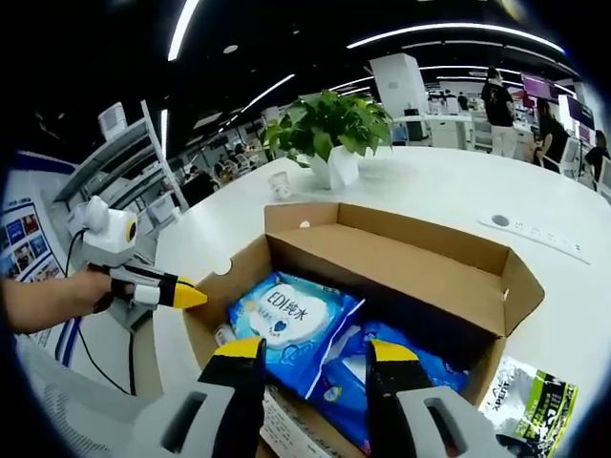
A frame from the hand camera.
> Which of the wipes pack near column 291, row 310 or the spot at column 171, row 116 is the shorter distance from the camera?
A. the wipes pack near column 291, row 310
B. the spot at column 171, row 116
A
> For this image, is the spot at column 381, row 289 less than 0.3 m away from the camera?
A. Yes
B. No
A
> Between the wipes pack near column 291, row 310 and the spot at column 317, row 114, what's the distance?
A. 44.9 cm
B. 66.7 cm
A
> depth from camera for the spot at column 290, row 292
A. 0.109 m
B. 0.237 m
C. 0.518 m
B
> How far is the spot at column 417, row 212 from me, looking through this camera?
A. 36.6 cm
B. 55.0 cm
A
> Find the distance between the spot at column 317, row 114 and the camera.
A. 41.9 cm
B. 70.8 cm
A
